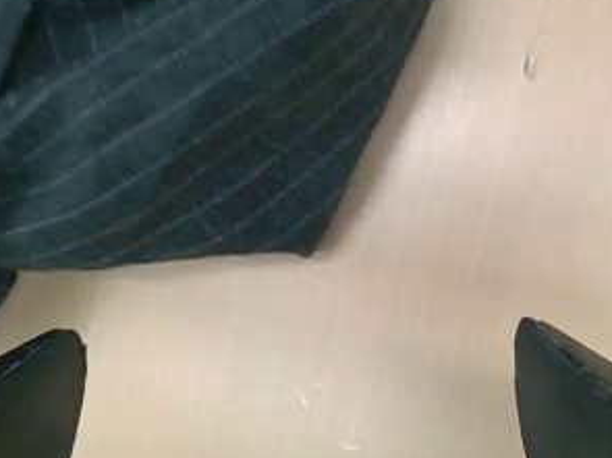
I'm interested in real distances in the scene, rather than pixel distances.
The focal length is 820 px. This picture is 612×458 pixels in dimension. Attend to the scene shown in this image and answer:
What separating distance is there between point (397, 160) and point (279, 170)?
41 millimetres

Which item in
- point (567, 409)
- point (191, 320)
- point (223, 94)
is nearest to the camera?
point (567, 409)

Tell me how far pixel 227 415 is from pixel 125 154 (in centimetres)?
10.3

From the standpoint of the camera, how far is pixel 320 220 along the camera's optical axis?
0.883ft

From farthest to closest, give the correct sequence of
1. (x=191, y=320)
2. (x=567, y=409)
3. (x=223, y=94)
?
(x=191, y=320)
(x=223, y=94)
(x=567, y=409)

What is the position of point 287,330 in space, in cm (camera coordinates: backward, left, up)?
(-28.6, 0.6, -3.5)

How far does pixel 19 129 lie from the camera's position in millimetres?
250

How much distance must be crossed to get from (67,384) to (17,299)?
20.0cm

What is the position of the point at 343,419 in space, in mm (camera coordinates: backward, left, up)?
(-279, -13, -65)

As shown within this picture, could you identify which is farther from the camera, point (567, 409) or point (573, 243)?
point (573, 243)

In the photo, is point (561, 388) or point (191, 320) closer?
point (561, 388)

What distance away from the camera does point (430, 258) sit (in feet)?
0.88

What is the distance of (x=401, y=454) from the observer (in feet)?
0.89

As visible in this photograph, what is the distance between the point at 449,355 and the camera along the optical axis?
0.27 metres

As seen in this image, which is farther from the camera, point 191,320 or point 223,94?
point 191,320

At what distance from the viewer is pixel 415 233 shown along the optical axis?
0.27 m

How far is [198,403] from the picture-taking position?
11.73 inches

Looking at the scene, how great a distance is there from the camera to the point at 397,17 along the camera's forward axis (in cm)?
25.0

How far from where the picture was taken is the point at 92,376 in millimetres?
314

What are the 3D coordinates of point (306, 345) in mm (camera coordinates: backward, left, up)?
(-284, 0, -40)

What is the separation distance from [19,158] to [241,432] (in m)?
0.12

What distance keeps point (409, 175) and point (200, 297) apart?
8.8 centimetres

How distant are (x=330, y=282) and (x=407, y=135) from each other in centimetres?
5.6
